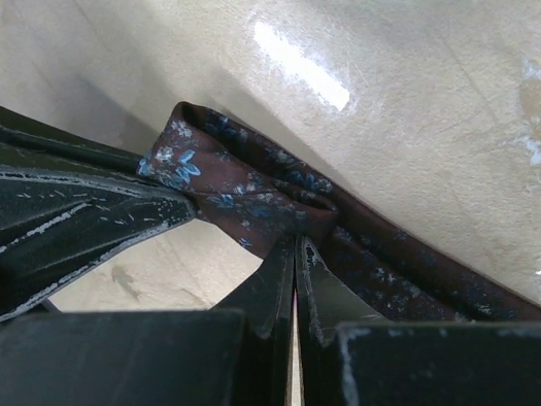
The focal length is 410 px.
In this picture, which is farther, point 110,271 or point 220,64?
point 110,271

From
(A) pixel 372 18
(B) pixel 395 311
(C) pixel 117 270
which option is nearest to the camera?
(A) pixel 372 18

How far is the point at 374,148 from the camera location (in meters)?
0.14

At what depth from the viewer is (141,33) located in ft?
0.55

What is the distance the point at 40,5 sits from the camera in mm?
188

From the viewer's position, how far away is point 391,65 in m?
0.13

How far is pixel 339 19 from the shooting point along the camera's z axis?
13.0 cm

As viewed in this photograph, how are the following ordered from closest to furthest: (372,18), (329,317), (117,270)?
(329,317)
(372,18)
(117,270)

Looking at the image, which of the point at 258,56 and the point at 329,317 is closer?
the point at 329,317

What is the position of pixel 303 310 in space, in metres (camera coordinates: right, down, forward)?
(0.007, 0.022, 0.083)

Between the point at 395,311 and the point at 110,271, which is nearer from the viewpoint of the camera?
the point at 395,311

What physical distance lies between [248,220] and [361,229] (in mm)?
41

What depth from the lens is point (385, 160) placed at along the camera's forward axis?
5.46 inches

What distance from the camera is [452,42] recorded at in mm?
116

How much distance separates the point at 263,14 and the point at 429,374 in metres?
0.14

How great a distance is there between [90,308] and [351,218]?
0.19 metres

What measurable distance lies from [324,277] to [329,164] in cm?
5.8

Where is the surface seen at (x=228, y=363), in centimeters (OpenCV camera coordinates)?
(-0.4, 1.4, 3.5)

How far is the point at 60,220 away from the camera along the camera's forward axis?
14.2 cm

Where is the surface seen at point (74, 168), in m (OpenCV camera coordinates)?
(-0.064, -0.011, 0.136)

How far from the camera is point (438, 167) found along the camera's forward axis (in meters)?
0.13

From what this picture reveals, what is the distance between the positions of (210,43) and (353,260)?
98mm

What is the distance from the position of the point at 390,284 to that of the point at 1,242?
13.2 cm
